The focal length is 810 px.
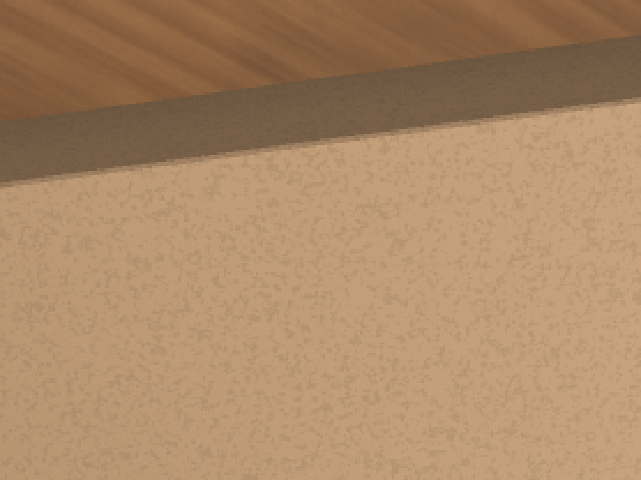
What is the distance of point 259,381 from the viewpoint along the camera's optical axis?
171 mm

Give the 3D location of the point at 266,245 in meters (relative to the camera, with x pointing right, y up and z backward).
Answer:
(-0.011, -0.001, -0.160)

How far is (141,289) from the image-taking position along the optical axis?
16.3cm

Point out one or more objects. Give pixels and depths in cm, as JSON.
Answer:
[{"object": "box", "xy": [340, 354], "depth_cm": 16.9}]

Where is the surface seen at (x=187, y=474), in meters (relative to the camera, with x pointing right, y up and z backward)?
(-0.029, -0.051, -0.178)

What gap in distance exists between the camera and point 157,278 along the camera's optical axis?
162 mm

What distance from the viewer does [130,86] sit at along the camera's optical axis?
22.5cm

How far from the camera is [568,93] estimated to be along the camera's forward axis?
0.541 feet

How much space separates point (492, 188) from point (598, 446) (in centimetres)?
6.5

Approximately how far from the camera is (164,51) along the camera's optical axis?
0.728ft

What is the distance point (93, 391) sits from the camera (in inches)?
6.71

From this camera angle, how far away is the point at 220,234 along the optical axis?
15.9 centimetres
